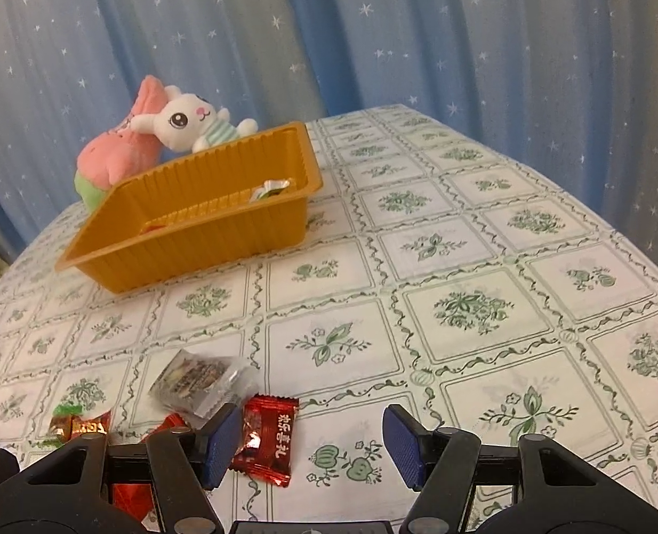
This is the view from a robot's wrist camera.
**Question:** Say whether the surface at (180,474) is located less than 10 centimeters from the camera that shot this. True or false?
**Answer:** True.

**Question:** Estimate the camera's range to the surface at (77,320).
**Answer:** 36.1 centimeters.

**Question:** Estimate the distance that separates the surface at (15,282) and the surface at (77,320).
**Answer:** 27.2 centimeters.

